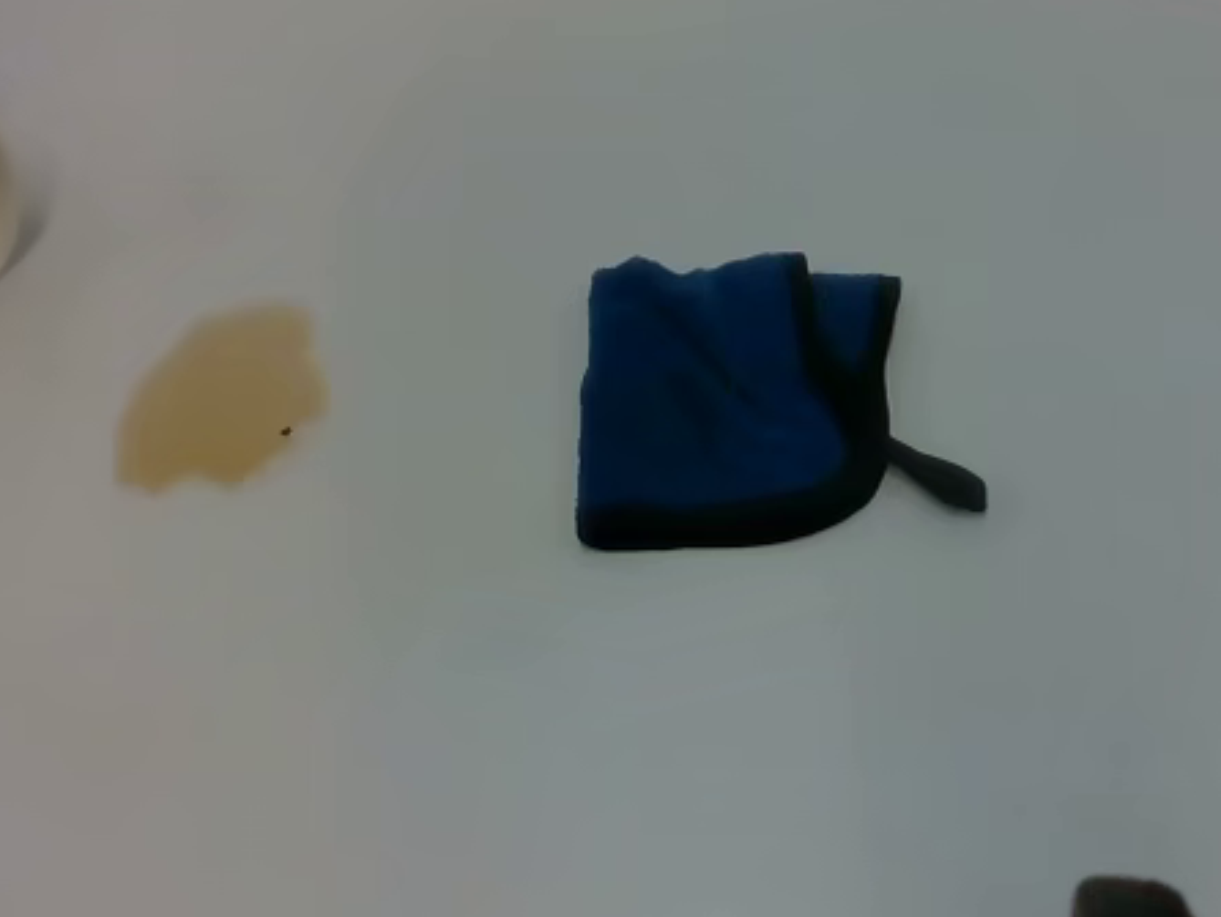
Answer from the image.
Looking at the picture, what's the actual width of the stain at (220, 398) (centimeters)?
7.2 centimeters
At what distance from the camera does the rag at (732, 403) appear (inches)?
22.7 inches
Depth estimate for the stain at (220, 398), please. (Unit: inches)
23.6 inches
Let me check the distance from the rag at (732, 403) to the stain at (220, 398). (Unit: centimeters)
18.5 centimeters
